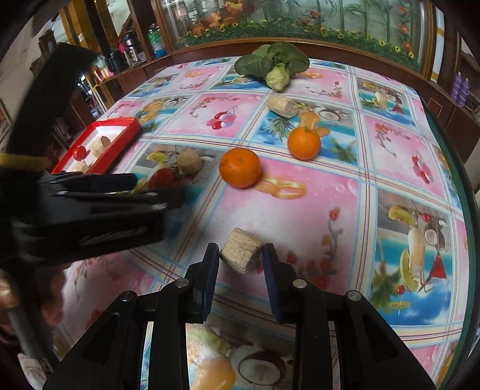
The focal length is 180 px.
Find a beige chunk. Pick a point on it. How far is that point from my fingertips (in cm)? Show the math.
Where the fingertips would meet: pixel (240, 250), depth ≈ 12.9 cm
Beige chunk: pixel (241, 253), depth ≈ 10.7 cm
Ahead = object depth - fingertip depth = 10.7 - 12.9 = -2.2 cm
Right of the fingertips ≈ 0.1 cm
Down from the fingertips ≈ -0.4 cm
Total distance = √(ahead² + right² + down²) = √((-2.2)² + 0.1² + (-0.4)²) = 2.2 cm
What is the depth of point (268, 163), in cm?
17.9
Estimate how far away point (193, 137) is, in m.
0.223
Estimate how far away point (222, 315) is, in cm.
11.1
